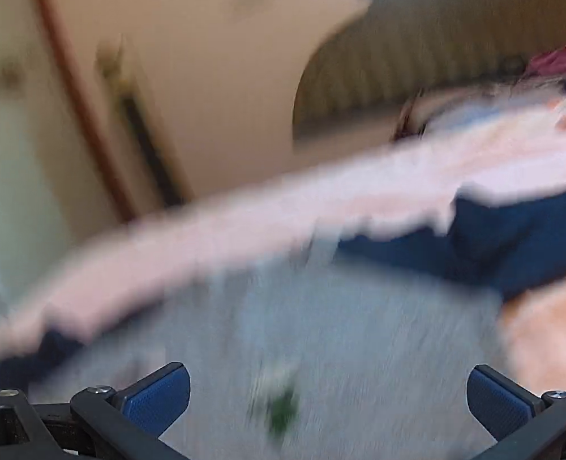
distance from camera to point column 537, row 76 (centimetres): 108
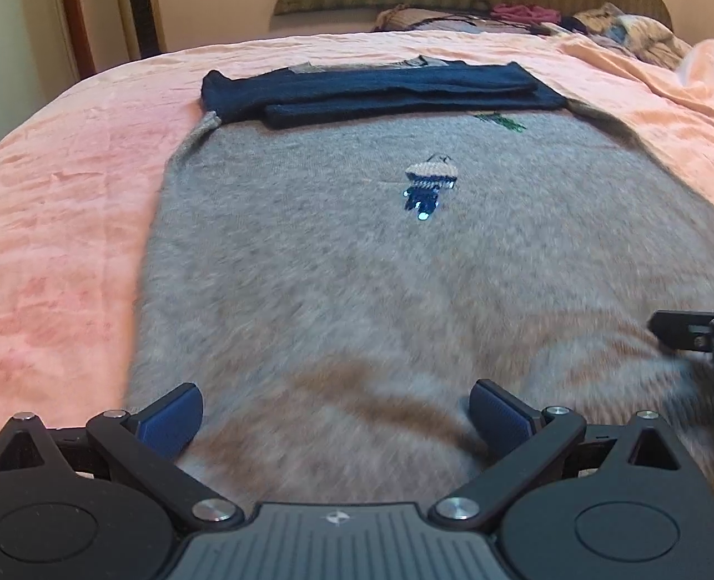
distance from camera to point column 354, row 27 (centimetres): 133
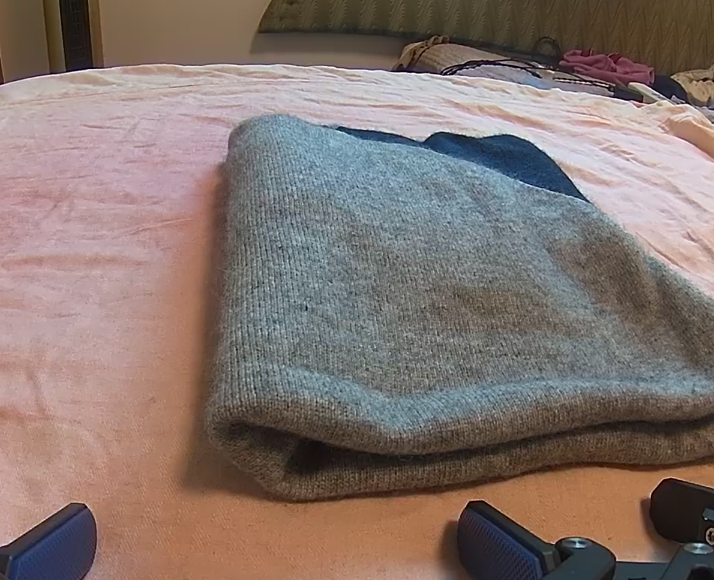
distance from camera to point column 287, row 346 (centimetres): 15
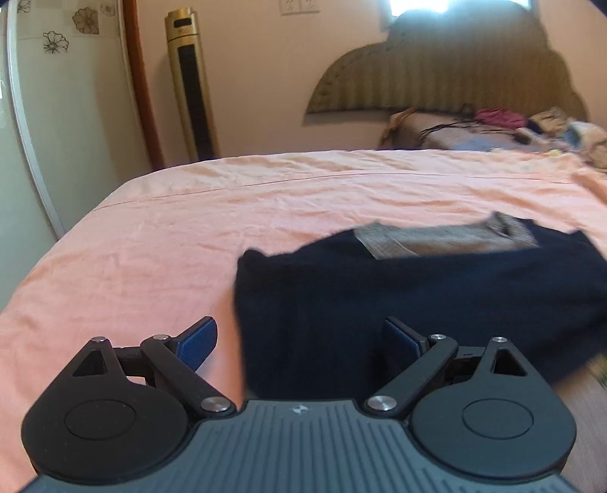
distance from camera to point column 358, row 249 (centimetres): 24
